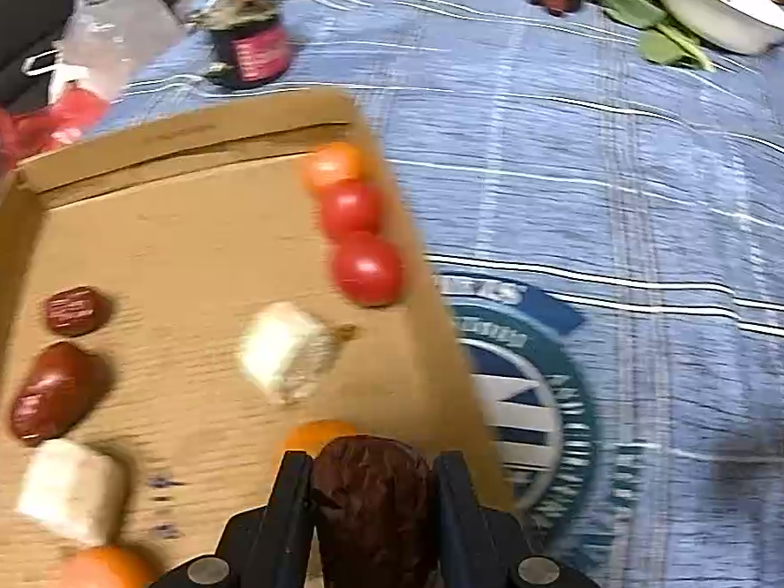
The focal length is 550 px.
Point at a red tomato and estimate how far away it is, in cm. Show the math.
Pixel: (365, 264)
Opposite edges: (367, 233), (367, 306)
Span in pixels = 306 - 233 = 73 px
Real span ≈ 3.0 cm
Depth = focal length × real span / span in pixels = 550 × 3.0 / 73 = 22.6 cm
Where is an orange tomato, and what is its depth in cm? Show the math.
Pixel: (332, 164)
Opposite edges: (303, 176), (361, 154)
Span in pixels = √((361 - 303)² + (176 - 154)²) = 62 px
Real span ≈ 3.0 cm
Depth = focal length × real span / span in pixels = 550 × 3.0 / 62 = 26.6 cm
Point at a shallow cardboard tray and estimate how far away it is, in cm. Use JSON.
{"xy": [189, 216], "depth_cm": 27.4}
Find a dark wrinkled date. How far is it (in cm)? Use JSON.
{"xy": [376, 523], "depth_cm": 10.1}
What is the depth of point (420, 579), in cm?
10.5
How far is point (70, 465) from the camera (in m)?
0.16
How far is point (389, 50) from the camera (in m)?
0.38
